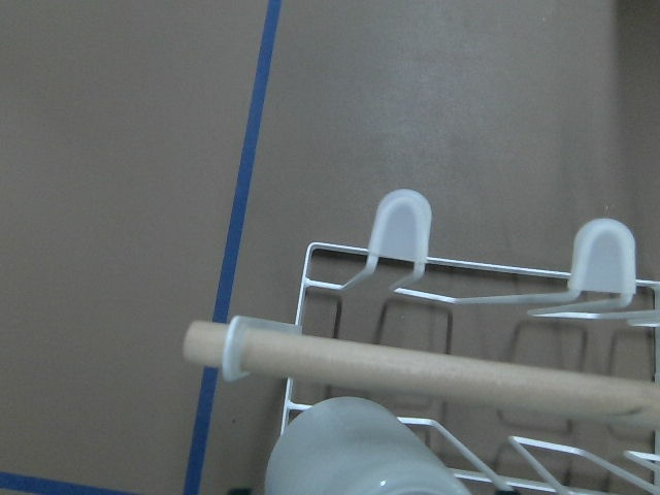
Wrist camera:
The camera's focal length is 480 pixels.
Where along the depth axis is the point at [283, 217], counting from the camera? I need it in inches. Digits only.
13.1

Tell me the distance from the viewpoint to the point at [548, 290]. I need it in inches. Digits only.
12.2

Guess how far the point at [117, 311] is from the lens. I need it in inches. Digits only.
12.9

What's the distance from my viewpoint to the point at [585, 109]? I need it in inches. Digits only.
13.2

